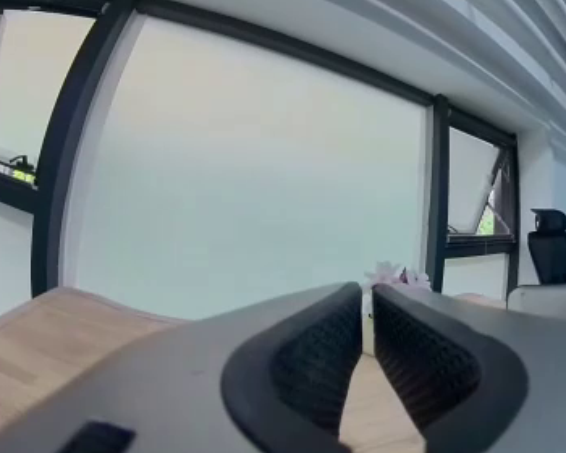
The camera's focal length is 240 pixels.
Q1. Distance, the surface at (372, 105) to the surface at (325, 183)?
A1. Roughly 0.475 m

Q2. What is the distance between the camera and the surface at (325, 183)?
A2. Roughly 1.020 m

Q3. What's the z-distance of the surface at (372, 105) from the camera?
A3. Roughly 1.033 m

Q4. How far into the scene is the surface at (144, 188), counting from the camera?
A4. Roughly 0.892 m

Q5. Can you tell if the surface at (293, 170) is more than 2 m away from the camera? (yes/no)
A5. No

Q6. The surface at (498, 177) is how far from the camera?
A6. Roughly 1.375 m

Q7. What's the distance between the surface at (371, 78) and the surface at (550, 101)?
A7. Roughly 1.509 m

